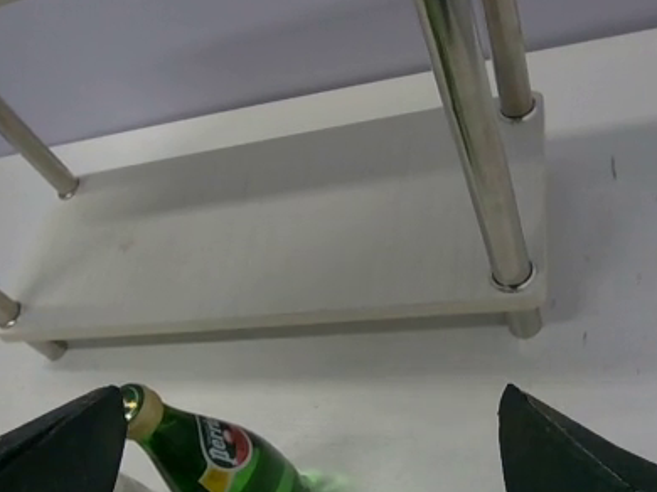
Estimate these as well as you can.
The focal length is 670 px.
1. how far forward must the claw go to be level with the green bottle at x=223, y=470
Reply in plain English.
Along the gripper's pointing direction, the green bottle at x=223, y=470 lies ahead of the fingertips by 9.9 cm.
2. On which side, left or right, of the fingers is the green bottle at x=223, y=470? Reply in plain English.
The green bottle at x=223, y=470 is positioned to the gripper's left.
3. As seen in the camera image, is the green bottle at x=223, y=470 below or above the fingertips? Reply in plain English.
The green bottle at x=223, y=470 appears below the fingertips in the camera image.
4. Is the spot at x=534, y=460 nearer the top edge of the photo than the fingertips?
No.
